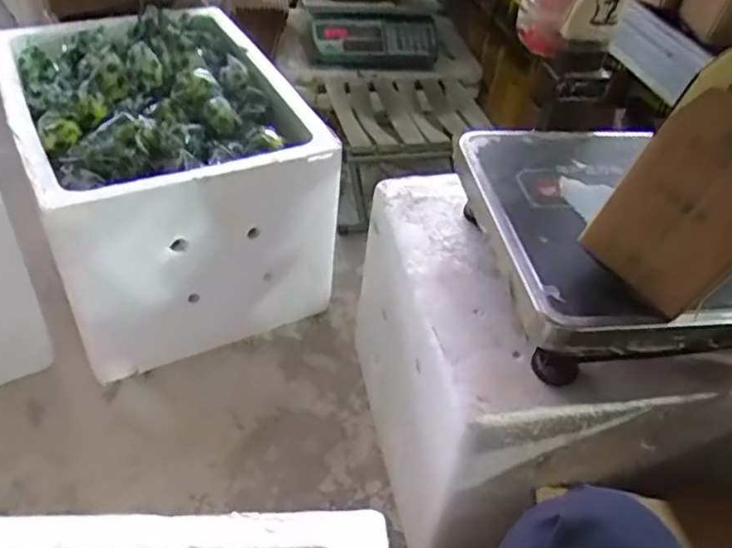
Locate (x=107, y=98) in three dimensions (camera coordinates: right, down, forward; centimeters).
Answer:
(-36.6, -24.8, 90.2)

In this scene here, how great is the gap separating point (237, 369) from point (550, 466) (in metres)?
0.515

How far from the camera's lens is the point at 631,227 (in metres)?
0.493

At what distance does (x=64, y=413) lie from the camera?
855 millimetres

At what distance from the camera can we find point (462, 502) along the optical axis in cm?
63.3

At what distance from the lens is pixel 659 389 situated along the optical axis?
1.914 feet

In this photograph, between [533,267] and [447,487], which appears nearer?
[533,267]

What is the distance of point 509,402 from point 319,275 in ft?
1.658

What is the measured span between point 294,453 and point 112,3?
86.5cm

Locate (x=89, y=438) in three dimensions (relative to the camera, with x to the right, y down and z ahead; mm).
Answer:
(-356, 212, 823)

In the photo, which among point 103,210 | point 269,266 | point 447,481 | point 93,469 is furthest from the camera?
point 269,266

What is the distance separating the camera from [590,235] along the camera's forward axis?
521 millimetres

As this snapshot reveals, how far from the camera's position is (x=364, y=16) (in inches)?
64.82

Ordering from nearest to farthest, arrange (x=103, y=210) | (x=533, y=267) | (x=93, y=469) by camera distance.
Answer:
(x=533, y=267), (x=103, y=210), (x=93, y=469)

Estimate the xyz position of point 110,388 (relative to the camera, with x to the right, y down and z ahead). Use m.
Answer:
(-0.365, 0.163, 0.913)

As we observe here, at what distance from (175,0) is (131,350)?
72.9 centimetres

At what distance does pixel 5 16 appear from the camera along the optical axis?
5.650ft

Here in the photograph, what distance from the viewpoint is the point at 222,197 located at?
797 millimetres

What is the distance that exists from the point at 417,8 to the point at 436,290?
4.099ft

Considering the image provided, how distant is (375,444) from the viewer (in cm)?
90.0

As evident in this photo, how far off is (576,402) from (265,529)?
29.2 centimetres

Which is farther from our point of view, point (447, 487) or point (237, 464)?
point (237, 464)

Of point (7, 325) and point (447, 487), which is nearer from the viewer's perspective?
point (447, 487)
